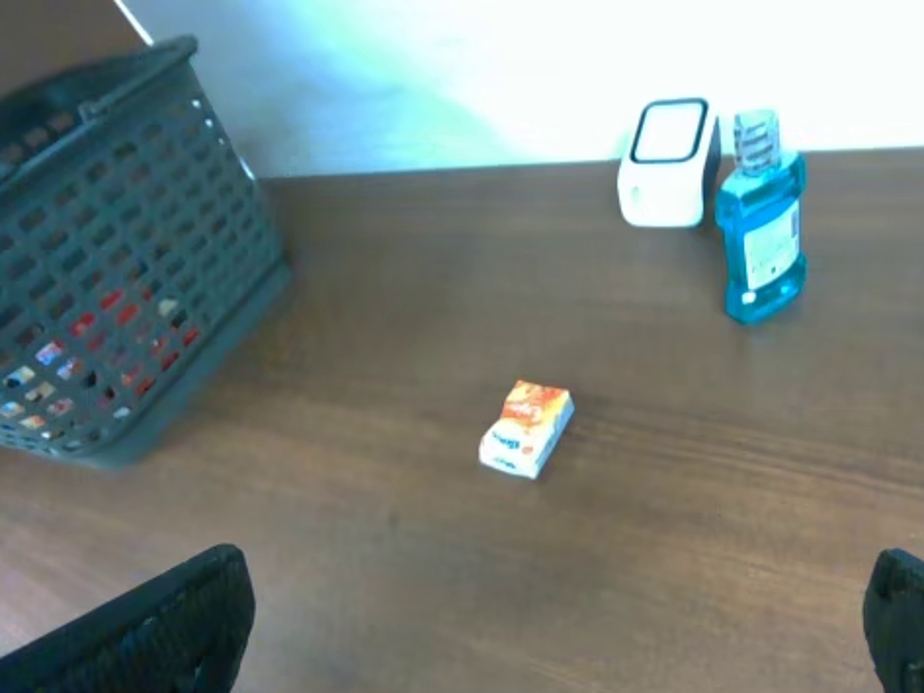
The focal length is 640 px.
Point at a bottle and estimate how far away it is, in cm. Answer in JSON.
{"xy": [762, 188], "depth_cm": 46.0}
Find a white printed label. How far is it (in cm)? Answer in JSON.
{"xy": [770, 243], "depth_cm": 49.9}
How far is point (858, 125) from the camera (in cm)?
66.5
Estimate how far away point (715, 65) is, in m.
0.679
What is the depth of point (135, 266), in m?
0.637
